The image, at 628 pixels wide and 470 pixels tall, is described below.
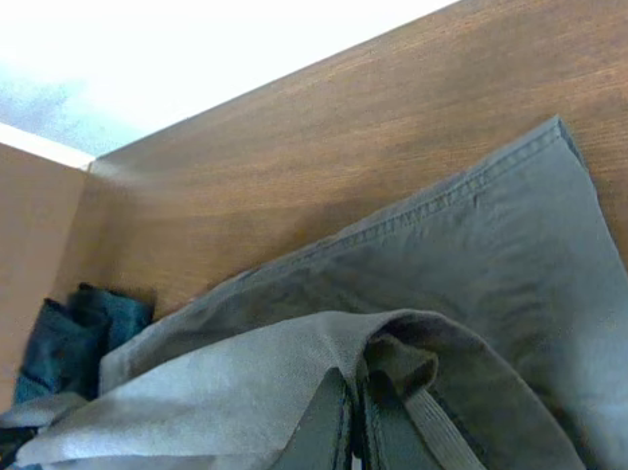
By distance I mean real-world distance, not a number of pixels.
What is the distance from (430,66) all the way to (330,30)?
0.109 meters

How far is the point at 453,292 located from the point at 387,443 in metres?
0.195

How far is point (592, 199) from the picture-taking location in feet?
0.652

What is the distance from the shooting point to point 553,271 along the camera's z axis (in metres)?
0.205

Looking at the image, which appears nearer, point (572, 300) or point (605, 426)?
point (605, 426)

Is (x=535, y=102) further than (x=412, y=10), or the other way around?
(x=412, y=10)

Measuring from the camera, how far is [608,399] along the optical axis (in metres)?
0.175

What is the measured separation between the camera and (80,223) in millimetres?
876

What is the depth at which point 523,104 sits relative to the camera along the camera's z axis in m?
0.241

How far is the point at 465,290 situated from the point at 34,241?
880 millimetres

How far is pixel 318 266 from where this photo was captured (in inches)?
12.97

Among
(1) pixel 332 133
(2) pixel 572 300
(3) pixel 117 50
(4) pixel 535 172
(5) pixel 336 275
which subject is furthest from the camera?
(3) pixel 117 50

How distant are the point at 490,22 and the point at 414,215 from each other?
13.7cm

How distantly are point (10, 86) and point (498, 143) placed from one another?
27.16 inches

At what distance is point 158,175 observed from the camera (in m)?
0.642

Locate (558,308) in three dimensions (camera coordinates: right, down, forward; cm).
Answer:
(11.7, 3.5, 19.8)

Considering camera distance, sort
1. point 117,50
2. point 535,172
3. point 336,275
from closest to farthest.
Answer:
point 535,172 → point 336,275 → point 117,50

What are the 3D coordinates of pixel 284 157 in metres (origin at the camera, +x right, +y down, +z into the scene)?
(-0.026, -0.072, 0.413)

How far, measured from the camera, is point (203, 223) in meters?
0.495

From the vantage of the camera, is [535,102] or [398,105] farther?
[398,105]

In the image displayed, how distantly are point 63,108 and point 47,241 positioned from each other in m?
0.311

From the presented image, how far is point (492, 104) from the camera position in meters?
0.257

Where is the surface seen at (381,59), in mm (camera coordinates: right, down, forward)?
(55, -142, 346)
